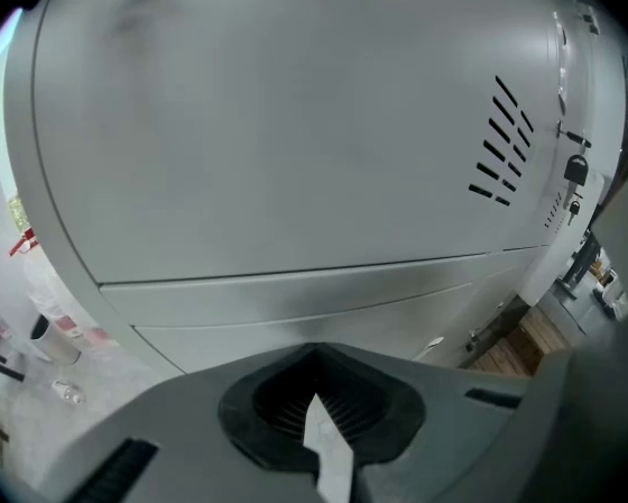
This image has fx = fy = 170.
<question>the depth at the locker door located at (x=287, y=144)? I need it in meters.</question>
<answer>From the viewpoint of this photo, the locker door located at (x=287, y=144) is 0.040 m away.</answer>
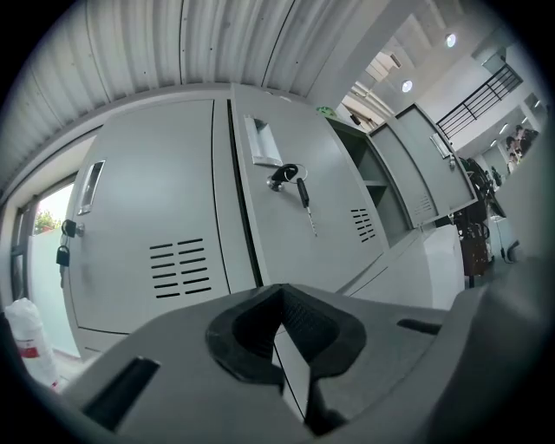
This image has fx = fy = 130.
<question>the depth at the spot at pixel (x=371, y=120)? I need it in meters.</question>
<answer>From the viewpoint of this photo, the spot at pixel (x=371, y=120) is 3.334 m away.</answer>
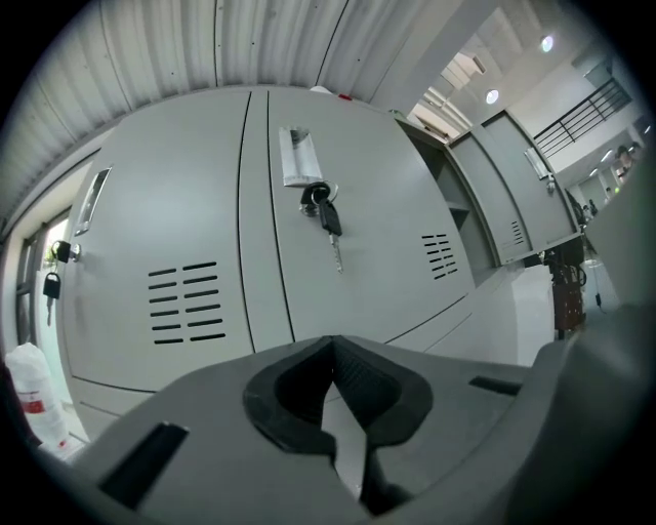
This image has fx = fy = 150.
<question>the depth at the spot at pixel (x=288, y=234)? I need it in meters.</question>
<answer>From the viewpoint of this photo, the spot at pixel (x=288, y=234) is 0.127 m away.</answer>
